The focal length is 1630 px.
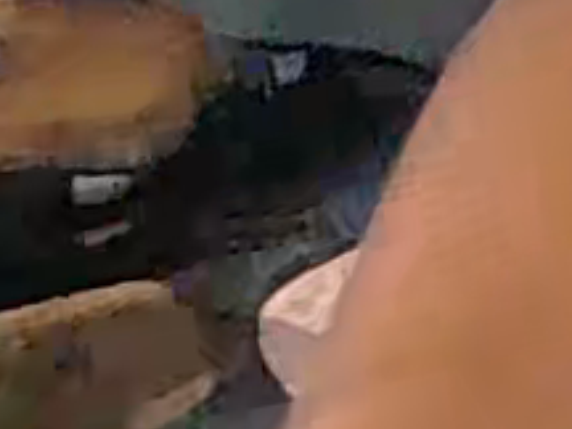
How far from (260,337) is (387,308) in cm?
32.6

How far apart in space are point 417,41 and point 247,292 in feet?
0.541

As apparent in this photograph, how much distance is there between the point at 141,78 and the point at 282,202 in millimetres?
90

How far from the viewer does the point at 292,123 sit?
28.18 inches

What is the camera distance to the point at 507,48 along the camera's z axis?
1.178ft

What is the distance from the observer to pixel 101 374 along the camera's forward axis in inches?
23.53

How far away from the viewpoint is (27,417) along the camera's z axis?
1.936ft

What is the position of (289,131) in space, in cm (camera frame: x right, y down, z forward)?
(0.2, -3.7, 71.4)

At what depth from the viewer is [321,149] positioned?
71.8 centimetres

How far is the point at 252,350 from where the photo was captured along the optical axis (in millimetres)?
615

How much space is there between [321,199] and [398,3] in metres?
0.105

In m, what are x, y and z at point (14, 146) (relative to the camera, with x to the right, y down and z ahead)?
(-0.108, -0.027, 0.651)

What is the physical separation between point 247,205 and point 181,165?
34mm

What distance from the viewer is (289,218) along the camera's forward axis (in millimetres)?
712

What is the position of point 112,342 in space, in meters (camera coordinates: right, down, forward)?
(-0.063, 0.047, 0.600)

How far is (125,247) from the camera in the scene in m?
0.686

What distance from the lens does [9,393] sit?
0.588 metres
